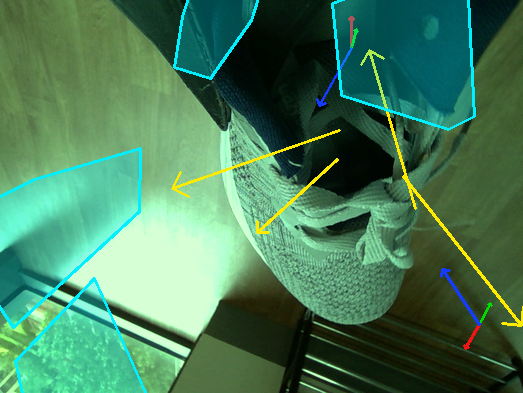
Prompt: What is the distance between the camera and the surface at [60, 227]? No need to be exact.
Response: 1.13 m

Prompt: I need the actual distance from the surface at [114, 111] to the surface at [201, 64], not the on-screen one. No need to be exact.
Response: 0.79 m

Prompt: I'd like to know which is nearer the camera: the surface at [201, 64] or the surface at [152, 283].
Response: the surface at [201, 64]

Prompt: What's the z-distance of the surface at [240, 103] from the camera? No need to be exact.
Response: 0.06 m

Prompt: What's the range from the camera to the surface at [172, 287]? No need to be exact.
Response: 1.10 m

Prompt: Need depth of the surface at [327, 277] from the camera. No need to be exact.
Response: 0.15 m

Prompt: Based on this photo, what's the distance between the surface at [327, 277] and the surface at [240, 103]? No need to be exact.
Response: 0.11 m

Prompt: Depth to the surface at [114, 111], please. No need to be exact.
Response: 0.76 m

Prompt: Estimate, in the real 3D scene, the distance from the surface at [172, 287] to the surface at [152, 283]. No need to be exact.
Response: 0.09 m

